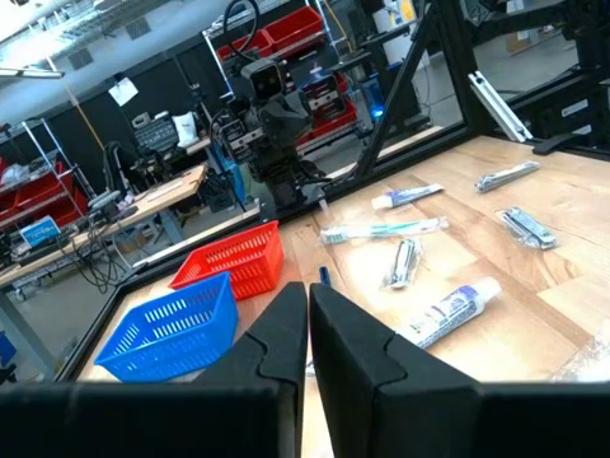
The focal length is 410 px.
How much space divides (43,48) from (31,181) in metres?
1.379

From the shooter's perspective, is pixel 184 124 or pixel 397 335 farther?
pixel 184 124

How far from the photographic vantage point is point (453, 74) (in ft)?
2.375

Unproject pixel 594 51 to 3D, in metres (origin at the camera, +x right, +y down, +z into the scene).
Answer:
(0.497, -0.306, 0.752)

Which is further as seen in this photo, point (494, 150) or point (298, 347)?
point (494, 150)

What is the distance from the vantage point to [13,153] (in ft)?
13.580

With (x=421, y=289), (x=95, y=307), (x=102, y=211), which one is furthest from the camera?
(x=95, y=307)

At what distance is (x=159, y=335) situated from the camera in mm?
536

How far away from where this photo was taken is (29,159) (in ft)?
13.744

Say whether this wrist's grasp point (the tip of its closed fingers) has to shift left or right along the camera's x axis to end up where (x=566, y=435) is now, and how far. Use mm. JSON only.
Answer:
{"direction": "right", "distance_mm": 22}

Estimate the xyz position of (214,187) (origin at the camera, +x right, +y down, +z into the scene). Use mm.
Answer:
(-535, -241, 2374)

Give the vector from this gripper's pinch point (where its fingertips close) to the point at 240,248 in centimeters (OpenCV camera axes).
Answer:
(-10.2, 1.1, 52.3)

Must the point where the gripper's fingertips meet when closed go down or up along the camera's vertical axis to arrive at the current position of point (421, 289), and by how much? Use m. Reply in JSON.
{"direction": "down", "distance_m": 0.040}

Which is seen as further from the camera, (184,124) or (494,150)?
(184,124)

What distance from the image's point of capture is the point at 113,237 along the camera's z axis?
2.016m

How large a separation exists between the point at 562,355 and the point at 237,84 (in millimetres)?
530

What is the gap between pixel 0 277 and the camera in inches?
78.81

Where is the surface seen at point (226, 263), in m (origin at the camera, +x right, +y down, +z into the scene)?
(-0.124, 0.055, 0.640)

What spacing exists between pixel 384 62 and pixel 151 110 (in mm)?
2356

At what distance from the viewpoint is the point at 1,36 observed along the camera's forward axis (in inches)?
141.78

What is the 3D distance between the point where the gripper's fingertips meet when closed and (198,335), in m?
0.339

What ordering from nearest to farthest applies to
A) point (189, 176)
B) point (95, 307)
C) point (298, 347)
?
1. point (298, 347)
2. point (189, 176)
3. point (95, 307)

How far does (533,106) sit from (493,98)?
9.6cm

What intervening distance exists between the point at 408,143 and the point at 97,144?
13.771 feet

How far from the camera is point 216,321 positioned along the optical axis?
0.421 m

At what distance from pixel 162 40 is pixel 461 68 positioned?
4.088 m

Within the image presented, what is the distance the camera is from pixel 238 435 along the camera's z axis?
0.035 m
